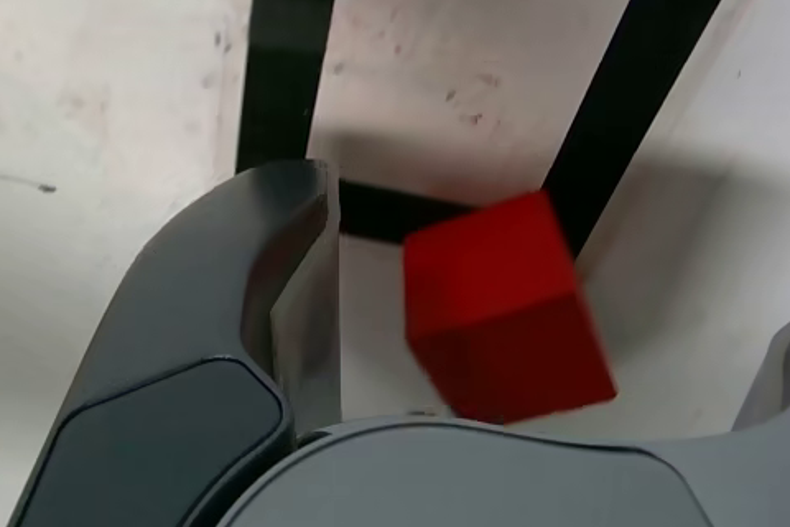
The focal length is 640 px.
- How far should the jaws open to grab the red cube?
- ~3.7 cm
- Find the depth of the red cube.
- ~13.9 cm
